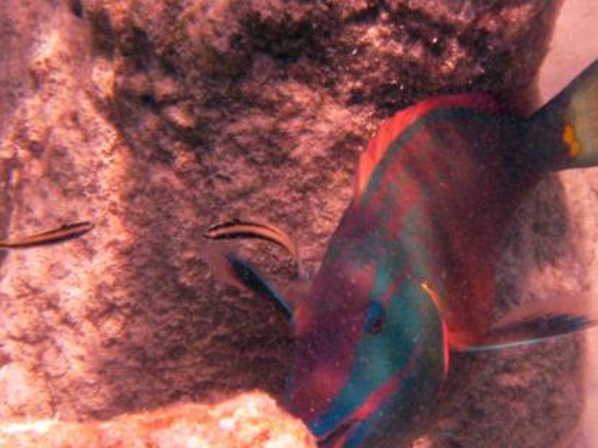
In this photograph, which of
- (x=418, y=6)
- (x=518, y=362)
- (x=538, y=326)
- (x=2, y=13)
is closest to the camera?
(x=538, y=326)

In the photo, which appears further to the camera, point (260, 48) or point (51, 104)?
point (51, 104)

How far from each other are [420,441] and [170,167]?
4.82ft

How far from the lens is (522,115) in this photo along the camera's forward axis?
2194mm

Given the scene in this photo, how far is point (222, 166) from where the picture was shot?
228 cm

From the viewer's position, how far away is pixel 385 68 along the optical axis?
2102 mm

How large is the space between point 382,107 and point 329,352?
0.94 m

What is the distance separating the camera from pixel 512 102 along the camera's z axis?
2.18 m

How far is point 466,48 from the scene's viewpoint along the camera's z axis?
206 centimetres

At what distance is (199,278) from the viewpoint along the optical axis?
7.90ft

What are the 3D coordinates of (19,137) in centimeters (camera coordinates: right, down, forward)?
(-123, -38, 284)

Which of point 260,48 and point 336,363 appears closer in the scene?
point 336,363

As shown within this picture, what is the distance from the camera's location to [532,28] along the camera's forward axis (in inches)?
81.9

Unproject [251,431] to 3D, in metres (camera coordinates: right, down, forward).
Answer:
(-0.10, 0.44, 1.30)

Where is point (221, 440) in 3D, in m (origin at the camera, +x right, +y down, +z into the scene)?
(-0.16, 0.45, 1.30)

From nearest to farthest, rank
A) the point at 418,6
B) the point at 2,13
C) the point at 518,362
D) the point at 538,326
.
1. the point at 538,326
2. the point at 418,6
3. the point at 518,362
4. the point at 2,13

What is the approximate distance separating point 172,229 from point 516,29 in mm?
1396

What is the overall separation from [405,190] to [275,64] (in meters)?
0.63

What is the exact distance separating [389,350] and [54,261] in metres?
1.61

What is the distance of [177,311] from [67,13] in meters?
1.38

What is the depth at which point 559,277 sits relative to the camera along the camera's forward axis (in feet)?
8.51

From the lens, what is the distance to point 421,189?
197cm
